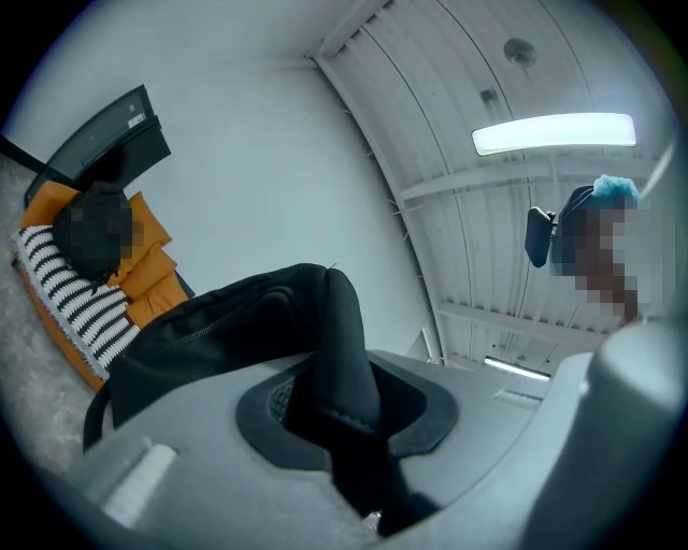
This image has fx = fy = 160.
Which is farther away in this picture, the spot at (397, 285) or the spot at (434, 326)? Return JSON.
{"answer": "spot at (434, 326)"}
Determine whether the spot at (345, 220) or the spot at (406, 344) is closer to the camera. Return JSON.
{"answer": "spot at (345, 220)"}
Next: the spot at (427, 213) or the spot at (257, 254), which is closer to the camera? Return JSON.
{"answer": "spot at (257, 254)"}
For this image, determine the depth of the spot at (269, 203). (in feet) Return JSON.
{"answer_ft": 4.2}
